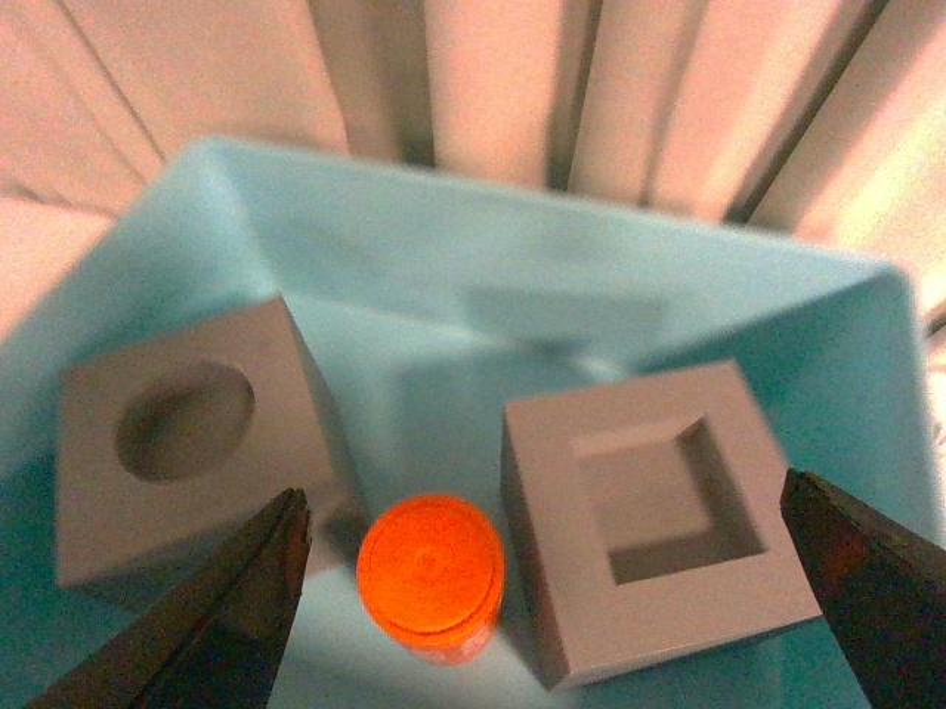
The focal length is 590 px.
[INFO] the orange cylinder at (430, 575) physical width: 4.6 centimetres
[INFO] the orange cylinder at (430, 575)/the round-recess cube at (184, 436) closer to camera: The orange cylinder
